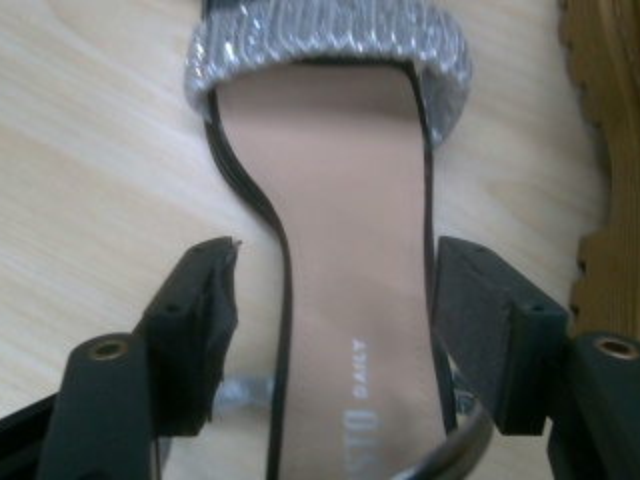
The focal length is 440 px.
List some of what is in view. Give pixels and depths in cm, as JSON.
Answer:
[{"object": "insole", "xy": [353, 301], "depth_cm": 13.3}]

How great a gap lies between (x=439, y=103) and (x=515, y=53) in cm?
6.4

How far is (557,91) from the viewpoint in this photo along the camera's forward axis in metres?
0.187

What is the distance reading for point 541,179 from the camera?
0.593ft

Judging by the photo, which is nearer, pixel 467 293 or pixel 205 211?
pixel 467 293

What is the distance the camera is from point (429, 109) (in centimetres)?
16.0

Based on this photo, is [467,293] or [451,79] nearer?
[467,293]

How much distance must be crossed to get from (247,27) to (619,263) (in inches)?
5.83

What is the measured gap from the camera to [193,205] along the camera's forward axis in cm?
17.3

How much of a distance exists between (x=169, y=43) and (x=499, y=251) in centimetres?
16.3

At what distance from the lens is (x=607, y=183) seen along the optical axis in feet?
0.591

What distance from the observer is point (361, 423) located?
0.117 meters

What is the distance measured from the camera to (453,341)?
0.303 feet

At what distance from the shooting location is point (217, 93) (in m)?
0.155

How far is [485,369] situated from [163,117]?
0.157 metres

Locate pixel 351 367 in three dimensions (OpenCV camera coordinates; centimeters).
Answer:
(0.9, 3.6, 12.4)

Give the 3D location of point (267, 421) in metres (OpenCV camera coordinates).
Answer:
(-0.020, 0.068, 0.161)

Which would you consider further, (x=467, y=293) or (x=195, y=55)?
(x=195, y=55)
